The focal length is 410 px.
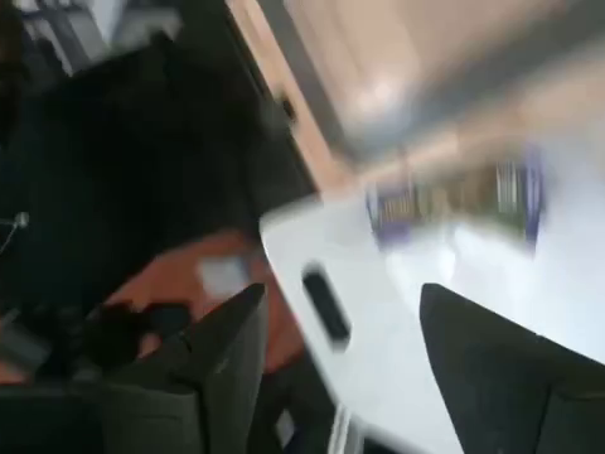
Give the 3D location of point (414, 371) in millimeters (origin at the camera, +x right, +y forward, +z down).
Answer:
(64, 233, 83)

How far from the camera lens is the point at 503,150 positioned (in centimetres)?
19.3

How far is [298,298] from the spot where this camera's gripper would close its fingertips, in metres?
0.162

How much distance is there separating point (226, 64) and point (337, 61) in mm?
148

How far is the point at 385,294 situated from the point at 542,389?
195 millimetres

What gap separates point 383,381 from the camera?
24.5cm

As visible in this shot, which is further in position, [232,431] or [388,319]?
[388,319]

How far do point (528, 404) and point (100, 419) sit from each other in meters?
0.061

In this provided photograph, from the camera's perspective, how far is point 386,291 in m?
0.252

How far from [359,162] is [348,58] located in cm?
6.8

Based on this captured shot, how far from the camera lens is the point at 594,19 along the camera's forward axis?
145mm

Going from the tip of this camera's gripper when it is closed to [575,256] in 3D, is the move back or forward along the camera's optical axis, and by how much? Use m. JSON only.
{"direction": "forward", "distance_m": 0.073}

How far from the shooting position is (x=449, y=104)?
20.7 cm

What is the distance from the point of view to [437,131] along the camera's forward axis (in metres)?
0.220

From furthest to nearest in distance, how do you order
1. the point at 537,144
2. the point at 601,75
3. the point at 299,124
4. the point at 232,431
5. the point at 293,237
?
1. the point at 299,124
2. the point at 293,237
3. the point at 537,144
4. the point at 601,75
5. the point at 232,431

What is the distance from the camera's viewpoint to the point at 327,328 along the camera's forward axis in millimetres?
267

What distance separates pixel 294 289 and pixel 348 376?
67mm

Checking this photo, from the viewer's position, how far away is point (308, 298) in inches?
10.47

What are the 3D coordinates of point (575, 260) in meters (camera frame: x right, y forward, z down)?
(0.124, 0.183, 0.015)

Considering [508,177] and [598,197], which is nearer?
[598,197]

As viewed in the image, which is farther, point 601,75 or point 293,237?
point 293,237

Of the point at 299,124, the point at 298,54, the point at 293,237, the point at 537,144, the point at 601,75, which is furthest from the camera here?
the point at 299,124

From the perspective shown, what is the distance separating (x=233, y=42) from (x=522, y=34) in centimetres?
24.0

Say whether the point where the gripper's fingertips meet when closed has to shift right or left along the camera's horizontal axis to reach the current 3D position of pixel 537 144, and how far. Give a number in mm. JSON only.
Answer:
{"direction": "right", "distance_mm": 92}

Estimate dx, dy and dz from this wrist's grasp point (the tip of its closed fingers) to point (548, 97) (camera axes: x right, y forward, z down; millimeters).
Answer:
(92, 59, -73)

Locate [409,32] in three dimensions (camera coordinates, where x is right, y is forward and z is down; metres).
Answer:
(0.055, 0.209, -0.100)

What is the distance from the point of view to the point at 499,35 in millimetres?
174
